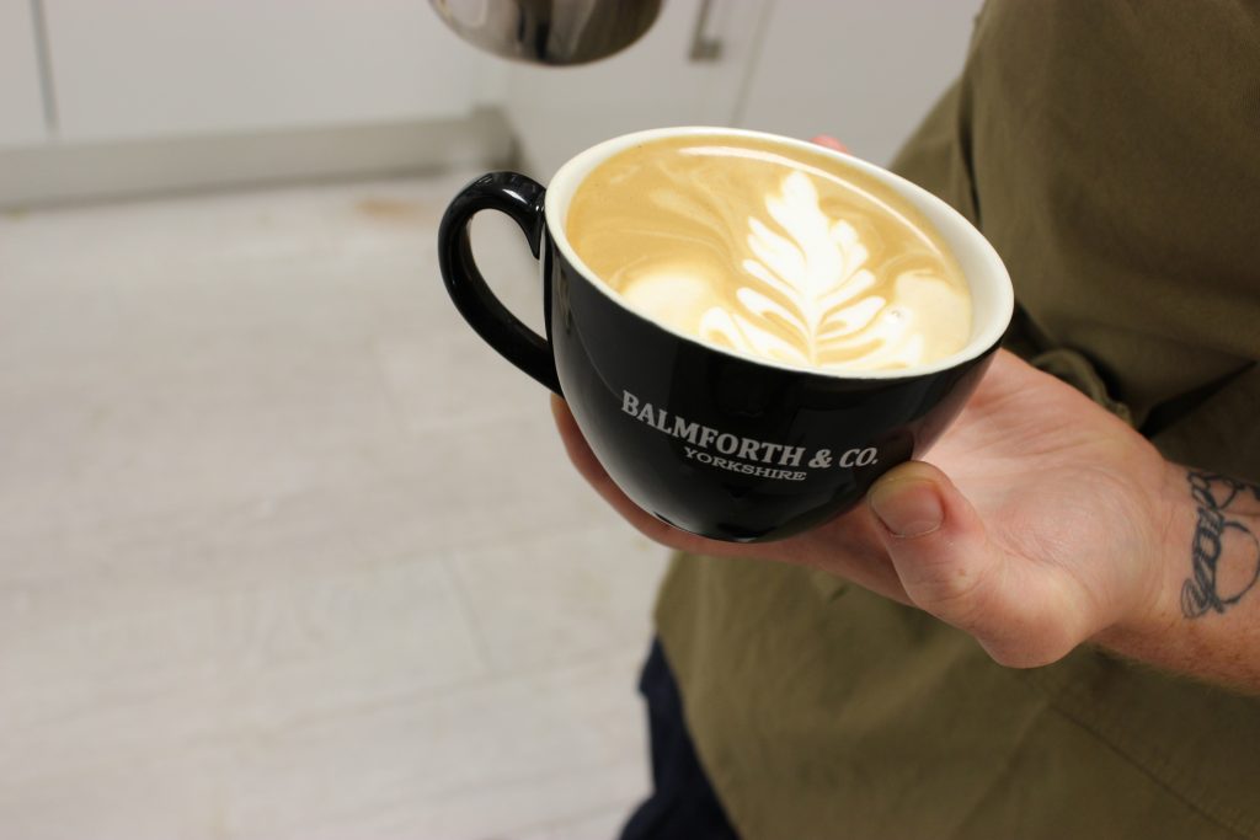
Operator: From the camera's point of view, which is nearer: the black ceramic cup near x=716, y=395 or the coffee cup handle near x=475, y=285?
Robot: The black ceramic cup
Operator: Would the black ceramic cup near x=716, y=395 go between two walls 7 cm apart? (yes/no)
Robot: No
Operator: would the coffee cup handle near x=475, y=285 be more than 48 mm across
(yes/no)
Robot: No
